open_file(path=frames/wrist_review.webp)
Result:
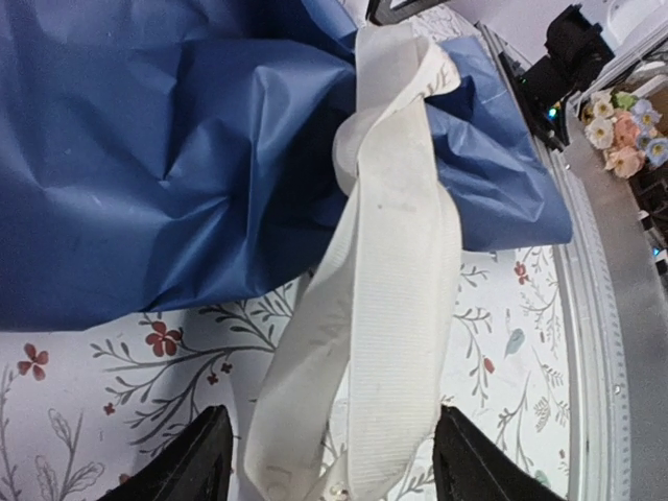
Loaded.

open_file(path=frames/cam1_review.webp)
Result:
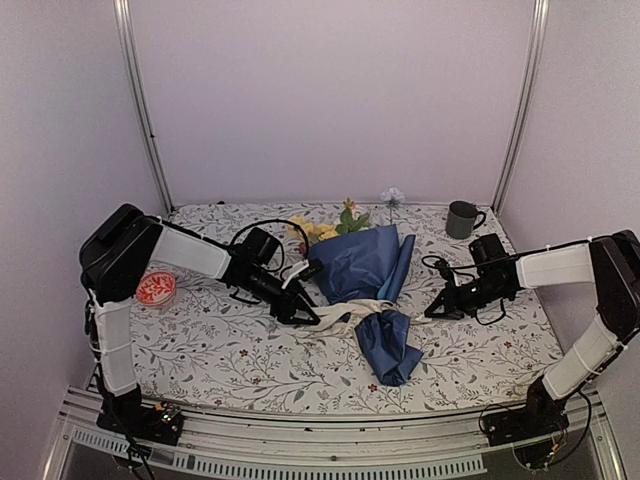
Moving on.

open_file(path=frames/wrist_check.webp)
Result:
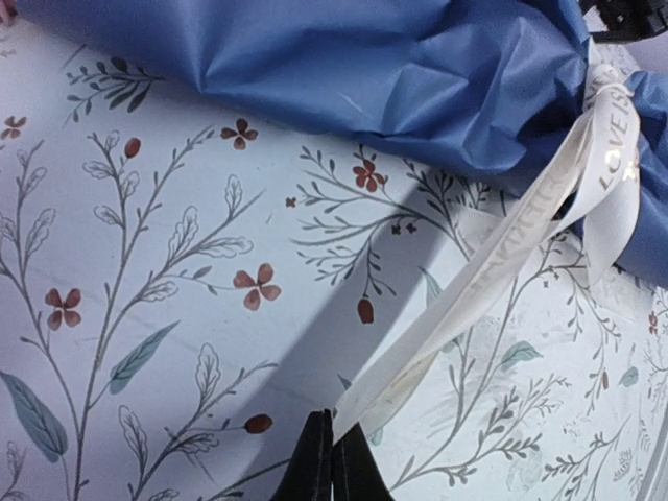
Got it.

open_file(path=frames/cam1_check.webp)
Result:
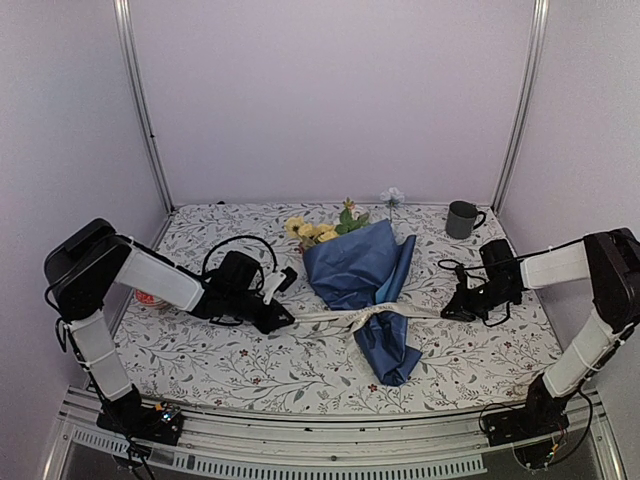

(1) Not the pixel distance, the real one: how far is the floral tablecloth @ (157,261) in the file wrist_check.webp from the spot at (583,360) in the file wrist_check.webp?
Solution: About 19.2 centimeters, straight-line.
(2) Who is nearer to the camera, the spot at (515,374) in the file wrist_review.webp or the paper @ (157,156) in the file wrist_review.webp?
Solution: The paper @ (157,156) in the file wrist_review.webp is nearer.
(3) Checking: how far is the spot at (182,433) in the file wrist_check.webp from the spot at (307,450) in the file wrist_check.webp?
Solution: roughly 4.1 centimeters
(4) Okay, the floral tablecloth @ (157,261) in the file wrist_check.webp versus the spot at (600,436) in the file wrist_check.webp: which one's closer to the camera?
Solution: The floral tablecloth @ (157,261) in the file wrist_check.webp is closest.
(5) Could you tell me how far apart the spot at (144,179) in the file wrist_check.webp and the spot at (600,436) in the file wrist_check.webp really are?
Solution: approx 24.0 centimeters
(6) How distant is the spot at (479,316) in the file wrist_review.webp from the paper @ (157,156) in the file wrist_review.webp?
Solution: Estimated: 18.2 centimeters.
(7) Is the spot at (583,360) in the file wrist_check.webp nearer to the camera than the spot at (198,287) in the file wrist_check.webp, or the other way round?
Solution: The spot at (198,287) in the file wrist_check.webp is closest.
